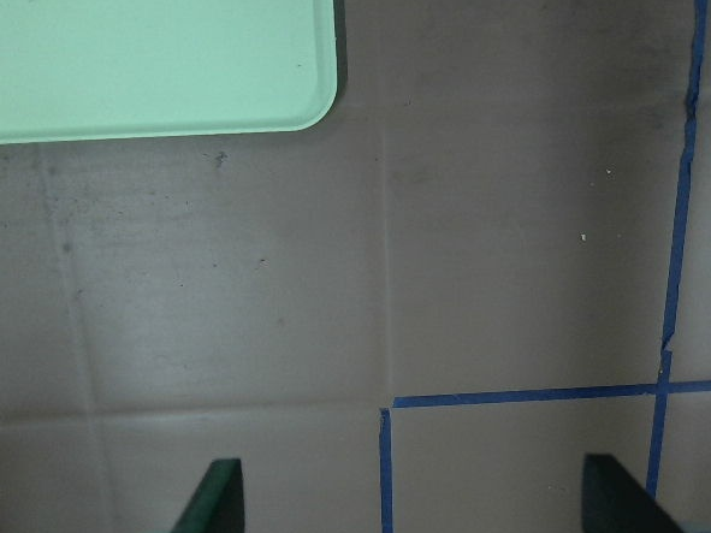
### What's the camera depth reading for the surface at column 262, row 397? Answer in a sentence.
The distance from the camera to the surface at column 262, row 397 comes out to 46.9 centimeters.

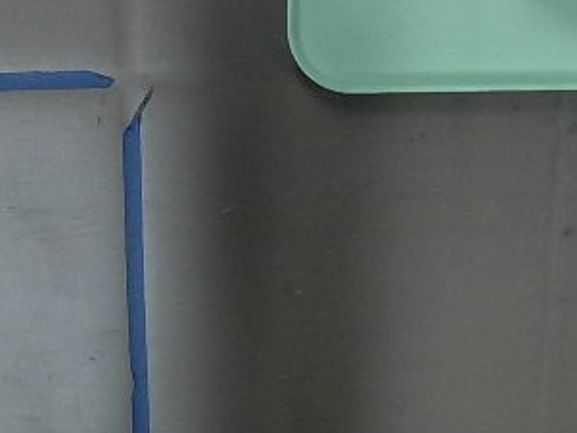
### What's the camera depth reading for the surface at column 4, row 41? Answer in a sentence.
The distance from the camera to the surface at column 4, row 41 comes out to 46.4 centimeters.

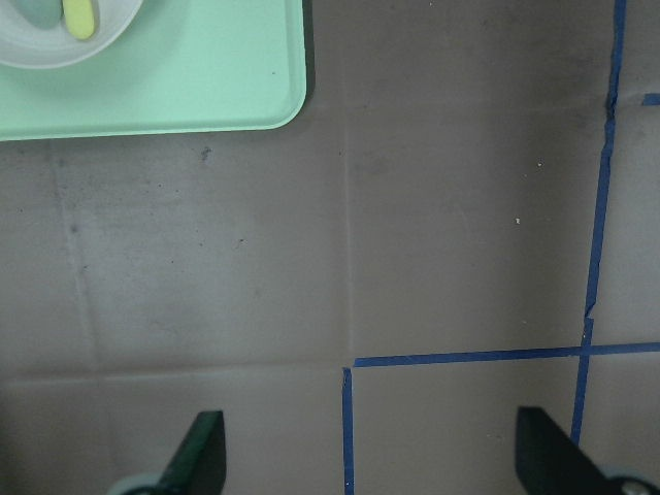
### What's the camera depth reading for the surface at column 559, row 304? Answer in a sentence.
The distance from the camera to the surface at column 559, row 304 comes out to 46.1 centimeters.

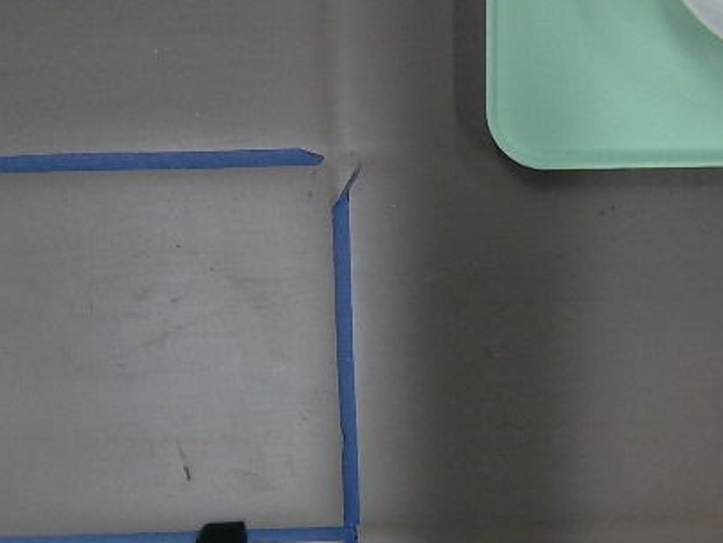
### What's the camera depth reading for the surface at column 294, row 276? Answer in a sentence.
The distance from the camera to the surface at column 294, row 276 comes out to 49.5 centimeters.

